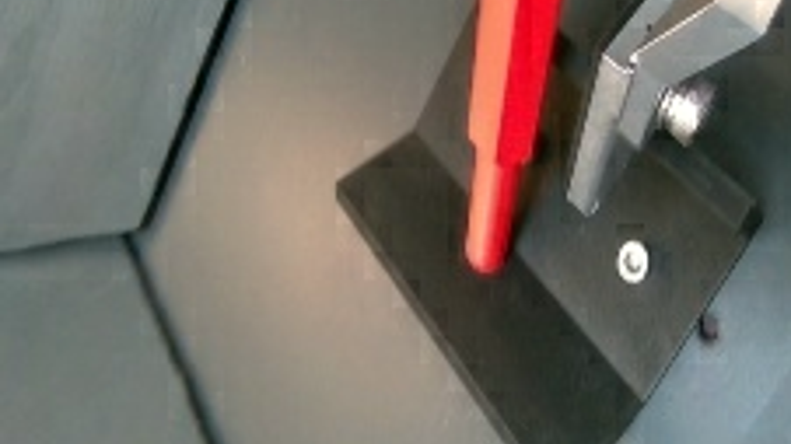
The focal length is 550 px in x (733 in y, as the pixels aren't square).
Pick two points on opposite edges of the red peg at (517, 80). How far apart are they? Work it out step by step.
True size ~ 1.9 cm
Edges: (475, 73), (544, 86)
Apparent size = sqrt((544 - 475)**2 + (86 - 73)**2) = 70 px
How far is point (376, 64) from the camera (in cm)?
26.0
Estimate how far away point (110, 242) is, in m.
0.360
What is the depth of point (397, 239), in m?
0.203
